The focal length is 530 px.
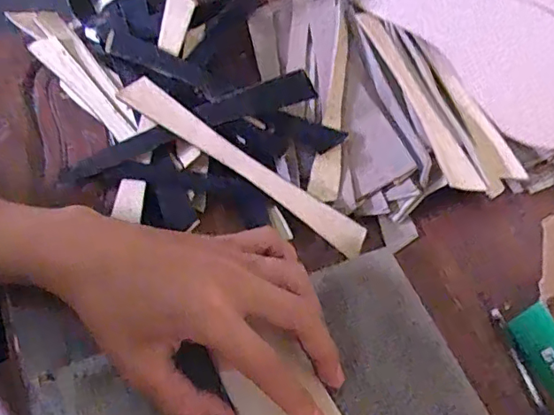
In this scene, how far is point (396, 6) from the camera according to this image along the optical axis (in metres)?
0.44

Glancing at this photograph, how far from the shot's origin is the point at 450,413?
11.55 inches

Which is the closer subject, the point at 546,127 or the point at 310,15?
the point at 546,127

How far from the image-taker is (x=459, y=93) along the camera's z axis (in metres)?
0.41

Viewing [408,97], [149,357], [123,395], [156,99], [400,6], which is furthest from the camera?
[400,6]

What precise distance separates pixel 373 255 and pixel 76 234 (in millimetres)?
181

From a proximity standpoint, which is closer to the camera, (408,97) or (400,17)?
(408,97)

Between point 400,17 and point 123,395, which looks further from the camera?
point 400,17

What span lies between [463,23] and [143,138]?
10.12 inches

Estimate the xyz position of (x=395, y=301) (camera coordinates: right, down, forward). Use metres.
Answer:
(0.072, 0.057, 0.324)

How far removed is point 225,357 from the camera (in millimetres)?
263

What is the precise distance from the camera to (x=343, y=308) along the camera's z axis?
317 millimetres

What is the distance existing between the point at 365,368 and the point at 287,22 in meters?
0.30

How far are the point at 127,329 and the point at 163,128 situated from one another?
0.15 meters

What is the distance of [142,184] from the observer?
360mm

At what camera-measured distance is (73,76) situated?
0.41m

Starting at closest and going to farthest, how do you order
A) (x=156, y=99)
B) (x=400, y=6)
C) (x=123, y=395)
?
(x=123, y=395) < (x=156, y=99) < (x=400, y=6)

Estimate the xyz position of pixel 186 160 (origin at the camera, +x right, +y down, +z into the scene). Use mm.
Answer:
(-62, -32, 362)

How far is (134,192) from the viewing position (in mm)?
362

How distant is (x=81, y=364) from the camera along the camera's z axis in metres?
0.30

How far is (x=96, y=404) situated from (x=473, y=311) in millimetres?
235

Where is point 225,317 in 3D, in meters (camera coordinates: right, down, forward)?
(-0.025, 0.054, 0.259)

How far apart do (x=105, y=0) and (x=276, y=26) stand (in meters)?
0.14
